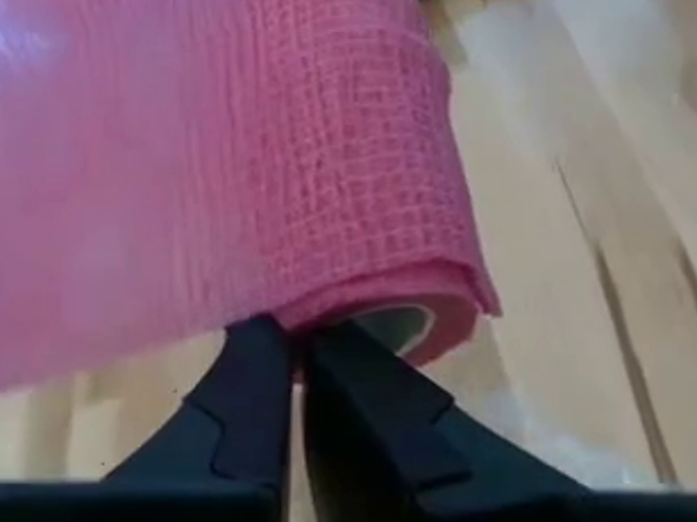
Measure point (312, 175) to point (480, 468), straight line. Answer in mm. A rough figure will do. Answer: That's roughly 50 mm.
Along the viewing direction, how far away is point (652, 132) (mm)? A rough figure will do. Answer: 375 mm.
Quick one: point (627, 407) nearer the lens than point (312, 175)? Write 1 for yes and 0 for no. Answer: 0
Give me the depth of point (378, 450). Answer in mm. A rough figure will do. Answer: Roughly 71 mm from the viewpoint.
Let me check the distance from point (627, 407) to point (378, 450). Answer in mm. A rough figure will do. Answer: 276 mm or so.
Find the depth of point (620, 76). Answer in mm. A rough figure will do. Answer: I'd estimate 399 mm.
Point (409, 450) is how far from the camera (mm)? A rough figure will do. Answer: About 69 mm from the camera.
